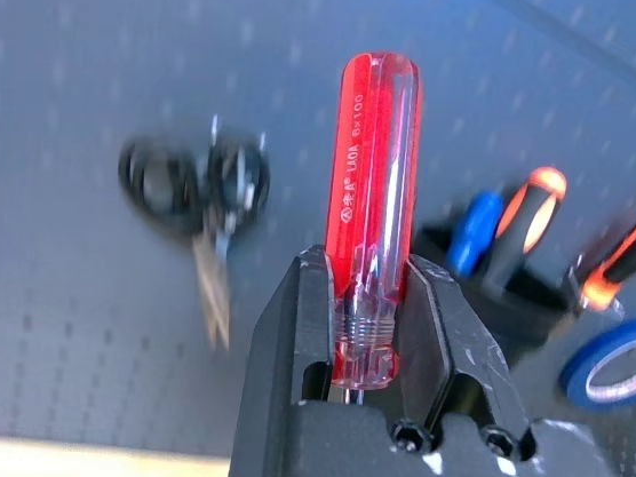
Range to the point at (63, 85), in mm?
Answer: That's 211 millimeters.
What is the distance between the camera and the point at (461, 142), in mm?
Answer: 252 millimeters, roughly.
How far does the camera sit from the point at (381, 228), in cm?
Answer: 10.9 centimeters or so.
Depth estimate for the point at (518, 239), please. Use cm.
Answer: 23.4 centimeters, roughly.
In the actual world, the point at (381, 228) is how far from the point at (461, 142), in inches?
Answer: Looks like 6.5 inches.
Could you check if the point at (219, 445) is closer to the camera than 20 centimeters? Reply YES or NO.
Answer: NO
